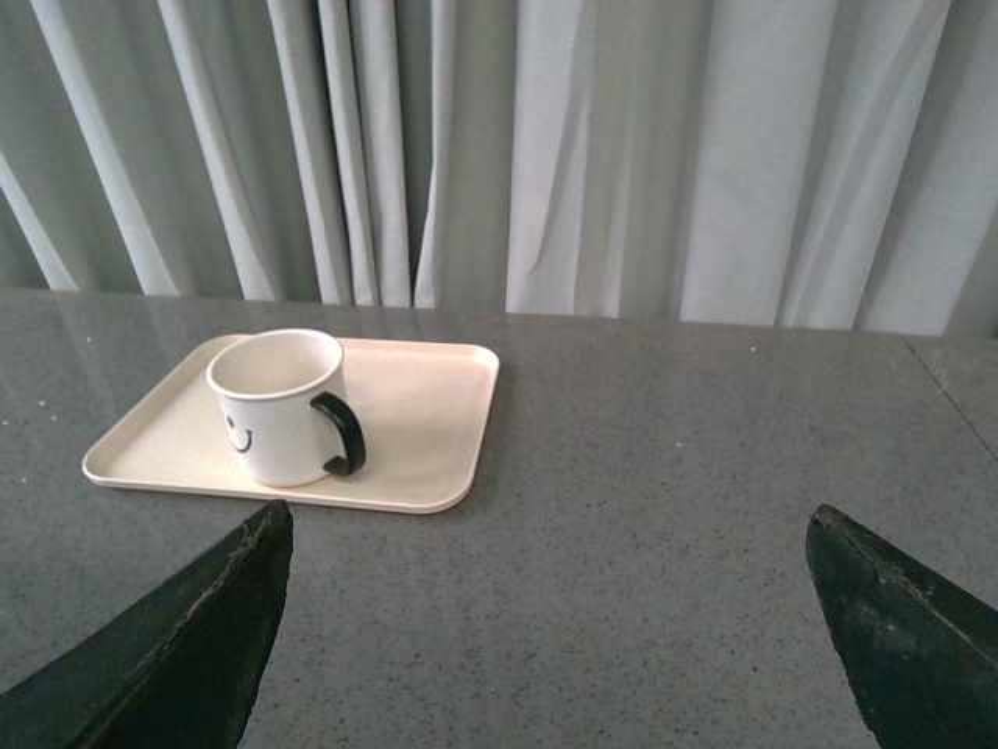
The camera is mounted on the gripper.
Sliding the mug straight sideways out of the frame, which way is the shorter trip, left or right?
left

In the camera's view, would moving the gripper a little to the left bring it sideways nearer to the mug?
yes

